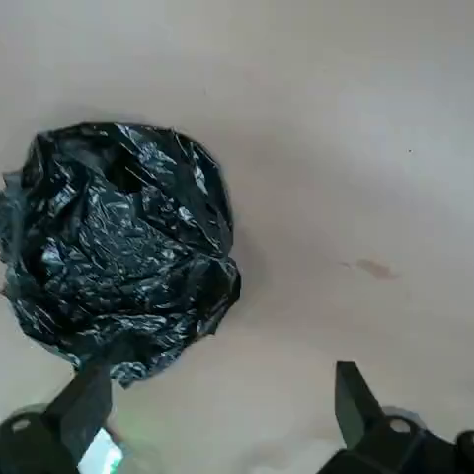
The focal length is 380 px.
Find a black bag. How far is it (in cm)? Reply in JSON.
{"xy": [111, 227], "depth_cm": 53.7}
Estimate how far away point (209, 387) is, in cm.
68.8
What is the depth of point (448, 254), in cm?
62.7
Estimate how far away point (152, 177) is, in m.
0.425
